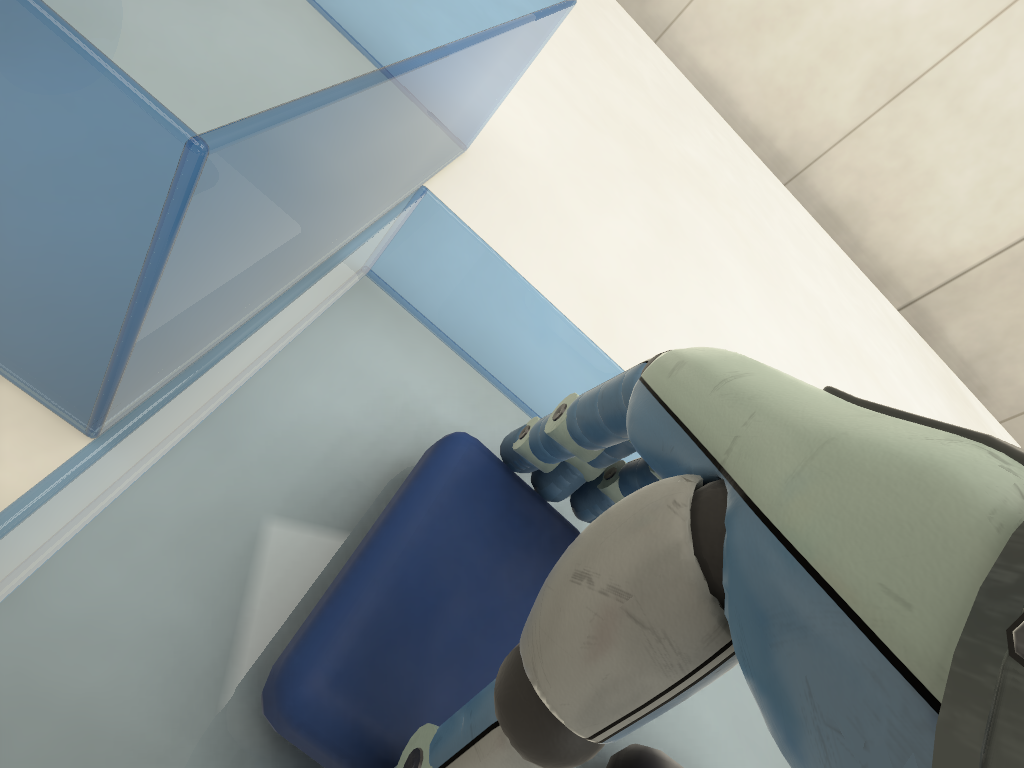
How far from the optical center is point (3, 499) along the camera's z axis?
0.394 feet

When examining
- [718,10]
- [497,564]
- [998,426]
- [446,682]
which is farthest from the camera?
[998,426]

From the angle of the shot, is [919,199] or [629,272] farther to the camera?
[919,199]

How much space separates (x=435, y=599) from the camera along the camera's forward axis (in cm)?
13.8

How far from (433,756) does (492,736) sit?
1.5 centimetres

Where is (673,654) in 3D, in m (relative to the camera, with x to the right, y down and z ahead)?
(0.020, 0.033, 0.073)

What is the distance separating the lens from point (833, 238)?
96.4 cm

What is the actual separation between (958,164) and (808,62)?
26.6 cm

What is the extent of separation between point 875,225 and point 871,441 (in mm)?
1056

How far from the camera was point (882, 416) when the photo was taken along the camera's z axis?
0.07m

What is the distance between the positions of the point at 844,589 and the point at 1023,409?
130.8 centimetres

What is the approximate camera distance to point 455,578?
0.475 feet

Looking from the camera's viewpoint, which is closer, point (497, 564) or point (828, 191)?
point (497, 564)

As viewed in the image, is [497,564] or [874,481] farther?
[497,564]

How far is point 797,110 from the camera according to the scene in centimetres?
87.5

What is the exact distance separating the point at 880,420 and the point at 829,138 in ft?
3.26

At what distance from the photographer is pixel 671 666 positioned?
7.3cm

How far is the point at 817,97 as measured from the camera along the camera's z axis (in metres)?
0.86

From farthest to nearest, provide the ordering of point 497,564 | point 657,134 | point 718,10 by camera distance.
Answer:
1. point 718,10
2. point 657,134
3. point 497,564

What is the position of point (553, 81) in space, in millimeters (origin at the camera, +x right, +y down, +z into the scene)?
(33, -239, 466)

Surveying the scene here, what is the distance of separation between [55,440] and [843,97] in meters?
1.02

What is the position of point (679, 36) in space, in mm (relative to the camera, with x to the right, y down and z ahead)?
(246, -511, 866)

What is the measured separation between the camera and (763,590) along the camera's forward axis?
60 millimetres
